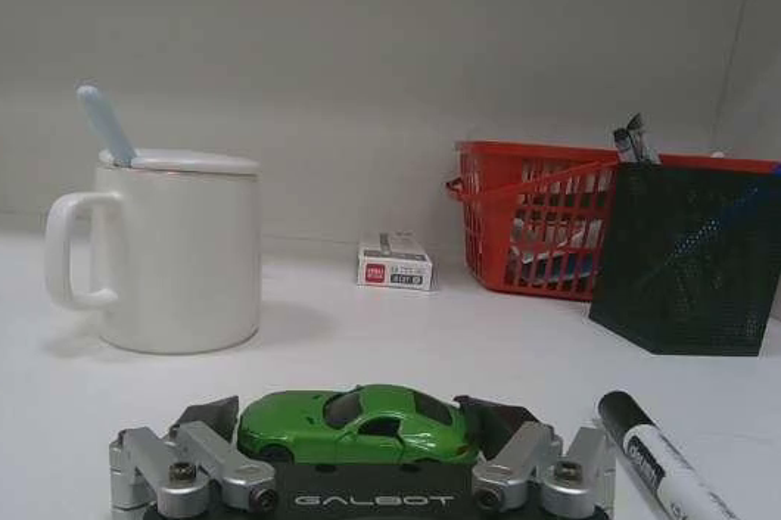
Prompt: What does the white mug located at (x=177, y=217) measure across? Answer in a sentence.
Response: The breadth of the white mug located at (x=177, y=217) is about 10.3 cm.

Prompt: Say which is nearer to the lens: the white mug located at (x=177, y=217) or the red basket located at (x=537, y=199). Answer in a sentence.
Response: In the depth comparison of the white mug located at (x=177, y=217) and the red basket located at (x=537, y=199), the closer one is the white mug.

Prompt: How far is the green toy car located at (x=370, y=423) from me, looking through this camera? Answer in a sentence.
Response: The green toy car located at (x=370, y=423) is at a depth of 18.4 cm.

